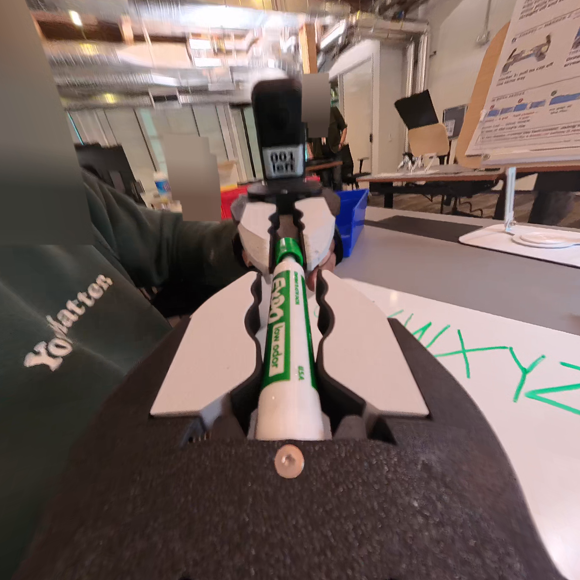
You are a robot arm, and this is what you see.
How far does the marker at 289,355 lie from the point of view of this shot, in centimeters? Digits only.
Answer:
7.6
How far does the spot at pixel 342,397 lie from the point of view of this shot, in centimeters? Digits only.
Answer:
6.8
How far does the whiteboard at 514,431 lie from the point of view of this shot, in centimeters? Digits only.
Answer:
18.4
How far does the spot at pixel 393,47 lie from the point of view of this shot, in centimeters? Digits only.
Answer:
425.8
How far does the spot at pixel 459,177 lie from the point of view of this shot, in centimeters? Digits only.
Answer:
160.7
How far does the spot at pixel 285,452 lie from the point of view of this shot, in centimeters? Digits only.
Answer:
5.2
